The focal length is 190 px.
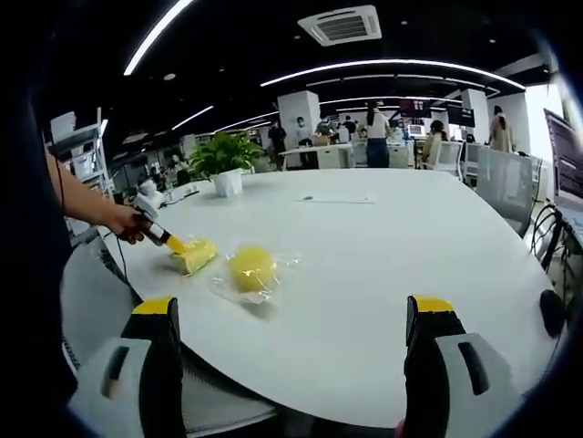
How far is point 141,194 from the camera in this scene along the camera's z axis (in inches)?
13.96

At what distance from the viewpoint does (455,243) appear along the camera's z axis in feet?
0.958

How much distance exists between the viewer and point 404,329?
176 mm

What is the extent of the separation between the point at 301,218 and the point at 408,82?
19.131ft

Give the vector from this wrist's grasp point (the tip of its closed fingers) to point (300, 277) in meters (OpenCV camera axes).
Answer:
(0.001, 0.049, 0.185)

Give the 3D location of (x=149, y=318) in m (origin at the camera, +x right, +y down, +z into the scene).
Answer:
(-0.071, 0.051, 0.066)

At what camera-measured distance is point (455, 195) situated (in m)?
0.503

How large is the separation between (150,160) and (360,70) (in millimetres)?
6427

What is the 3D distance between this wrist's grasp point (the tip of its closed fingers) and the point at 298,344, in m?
0.120

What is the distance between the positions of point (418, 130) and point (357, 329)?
334.1 cm

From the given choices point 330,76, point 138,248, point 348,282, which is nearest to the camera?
point 348,282

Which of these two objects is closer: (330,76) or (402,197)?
(402,197)

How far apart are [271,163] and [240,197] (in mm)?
4503

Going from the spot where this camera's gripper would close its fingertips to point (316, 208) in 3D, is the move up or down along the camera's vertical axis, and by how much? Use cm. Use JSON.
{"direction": "up", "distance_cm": 7.9}

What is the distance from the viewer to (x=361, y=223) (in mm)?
458

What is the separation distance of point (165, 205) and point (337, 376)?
1.268 meters

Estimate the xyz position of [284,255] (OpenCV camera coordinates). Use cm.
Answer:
(-1.6, 8.0, 38.2)

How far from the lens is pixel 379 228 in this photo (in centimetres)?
41.5

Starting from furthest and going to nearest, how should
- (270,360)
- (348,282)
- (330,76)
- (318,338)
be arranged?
(330,76), (348,282), (318,338), (270,360)

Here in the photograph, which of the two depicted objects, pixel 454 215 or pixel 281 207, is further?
pixel 281 207

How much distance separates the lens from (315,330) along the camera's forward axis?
21.0 centimetres

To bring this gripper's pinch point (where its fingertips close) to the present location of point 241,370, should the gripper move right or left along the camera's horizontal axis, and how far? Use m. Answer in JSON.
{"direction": "left", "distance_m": 0.070}

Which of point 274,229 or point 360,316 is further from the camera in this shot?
point 274,229

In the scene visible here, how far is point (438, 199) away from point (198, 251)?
0.708 m

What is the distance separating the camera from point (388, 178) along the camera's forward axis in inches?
31.88

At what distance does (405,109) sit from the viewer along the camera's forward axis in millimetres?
2323

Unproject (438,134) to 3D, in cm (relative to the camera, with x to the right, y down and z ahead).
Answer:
(177.3, -99.0, 168.1)
